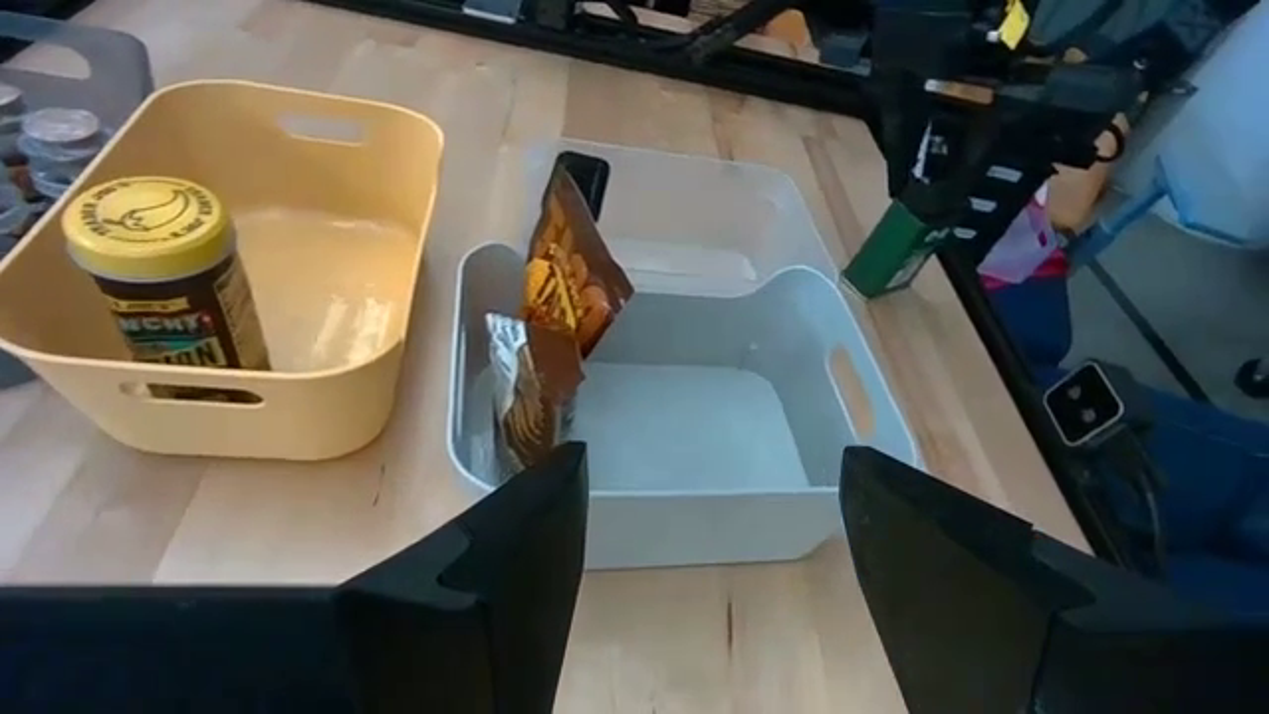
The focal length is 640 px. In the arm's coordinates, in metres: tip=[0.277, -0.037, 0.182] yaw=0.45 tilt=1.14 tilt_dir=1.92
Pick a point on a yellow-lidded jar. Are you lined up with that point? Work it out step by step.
Yellow-lidded jar: pixel (169, 278)
Spot straight below the gripper: below the image
Offset right in the image ≈ -0.164 m
Offset up in the image ≈ 0.116 m
Image right, in the arm's axes = (cos(yaw), sin(yaw)) = (cos(0.45), sin(0.45)) = (0.900, 0.435)
Image up, in the arm's axes = (-sin(yaw), cos(yaw)) = (-0.435, 0.900)
Move = offset right × image right + offset up × image up = -0.164 × (0.900, 0.435) + 0.116 × (-0.435, 0.900) = (-0.198, 0.033) m
Target = tip + move = (0.277, -0.037) + (-0.198, 0.033) = (0.079, -0.004) m
Distance to move = √((-0.198)² + 0.033²) = 0.201 m
Lined up (within 0.02 m)? 0.201 ≥ 0.02, so no
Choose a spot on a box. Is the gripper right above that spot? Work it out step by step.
Box: pixel (897, 242)
Spot straight below the gripper: below the image
Offset right in the image ≈ 0.200 m
Offset up in the image ≈ 0.313 m
Image right, in the arm's axes = (cos(yaw), sin(yaw)) = (cos(0.45), sin(0.45)) = (0.900, 0.435)
Image up, in the arm's axes = (-sin(yaw), cos(yaw)) = (-0.435, 0.900)
Move = offset right × image right + offset up × image up = 0.200 × (0.900, 0.435) + 0.313 × (-0.435, 0.900) = (0.044, 0.369) m
Target = tip + move = (0.277, -0.037) + (0.044, 0.369) = (0.321, 0.332) m
Distance to move = √(0.044² + 0.369²) = 0.372 m
Lined up (within 0.02 m)? 0.372 ≥ 0.02, so no
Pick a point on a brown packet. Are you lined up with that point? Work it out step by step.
Brown packet: pixel (562, 298)
Spot straight below the gripper: below the image
Offset right in the image ≈ -0.025 m
Offset up in the image ≈ 0.152 m
Image right, in the arm's axes = (cos(yaw), sin(yaw)) = (cos(0.45), sin(0.45)) = (0.900, 0.435)
Image up, in the arm's axes = (-sin(yaw), cos(yaw)) = (-0.435, 0.900)
Move = offset right × image right + offset up × image up = -0.025 × (0.900, 0.435) + 0.152 × (-0.435, 0.900) = (-0.089, 0.126) m
Target = tip + move = (0.277, -0.037) + (-0.089, 0.126) = (0.188, 0.089) m
Distance to move = √((-0.089)² + 0.126²) = 0.154 m
Lined up (within 0.02 m)? 0.154 ≥ 0.02, so no
